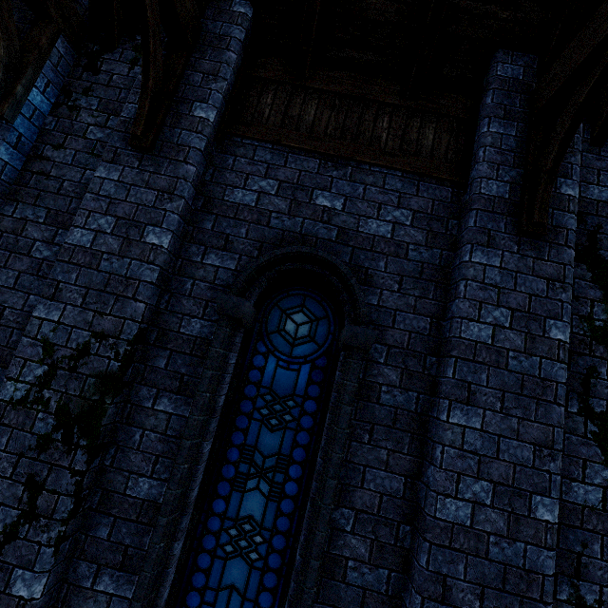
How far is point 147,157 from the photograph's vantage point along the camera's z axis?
314 centimetres

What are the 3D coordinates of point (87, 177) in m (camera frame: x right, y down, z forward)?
(-2.43, -1.43, 3.42)

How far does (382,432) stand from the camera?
284cm

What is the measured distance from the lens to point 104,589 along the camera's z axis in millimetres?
2584

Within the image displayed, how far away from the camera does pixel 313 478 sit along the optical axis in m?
2.83

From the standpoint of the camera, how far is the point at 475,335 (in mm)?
2748

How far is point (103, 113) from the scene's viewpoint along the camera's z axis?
3.60m

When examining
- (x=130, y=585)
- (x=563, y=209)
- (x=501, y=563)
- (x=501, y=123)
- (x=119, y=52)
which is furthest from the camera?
(x=119, y=52)

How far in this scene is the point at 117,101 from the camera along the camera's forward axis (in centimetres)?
364

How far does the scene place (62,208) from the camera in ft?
11.0

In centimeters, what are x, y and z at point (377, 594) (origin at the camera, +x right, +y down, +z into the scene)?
(62, 246, 257)

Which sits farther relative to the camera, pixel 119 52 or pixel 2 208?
pixel 119 52

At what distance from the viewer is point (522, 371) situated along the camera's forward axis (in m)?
2.68

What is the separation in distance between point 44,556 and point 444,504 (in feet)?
10.5

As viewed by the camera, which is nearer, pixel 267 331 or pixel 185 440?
pixel 185 440

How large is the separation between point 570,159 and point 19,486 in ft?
19.4

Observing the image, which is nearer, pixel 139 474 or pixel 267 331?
pixel 139 474

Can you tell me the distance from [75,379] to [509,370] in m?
3.83

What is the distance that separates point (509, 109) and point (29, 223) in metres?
5.32

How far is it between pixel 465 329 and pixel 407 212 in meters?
1.39

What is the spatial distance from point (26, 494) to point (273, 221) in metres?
3.22

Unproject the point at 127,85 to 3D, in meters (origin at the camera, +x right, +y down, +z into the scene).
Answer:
(-2.14, -2.64, 3.69)

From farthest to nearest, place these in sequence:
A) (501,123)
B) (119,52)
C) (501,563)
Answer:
(119,52) → (501,123) → (501,563)
